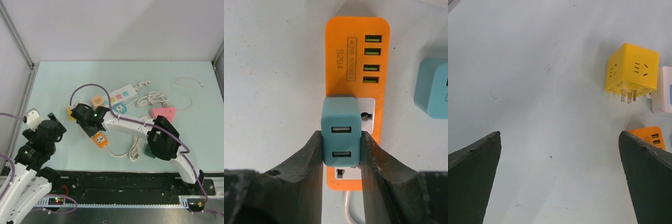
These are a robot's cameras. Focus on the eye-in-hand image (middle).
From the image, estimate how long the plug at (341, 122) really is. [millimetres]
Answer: It's 50 mm long.
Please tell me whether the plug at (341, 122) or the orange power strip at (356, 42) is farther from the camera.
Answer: The orange power strip, by depth.
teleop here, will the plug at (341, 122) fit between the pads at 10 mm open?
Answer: No
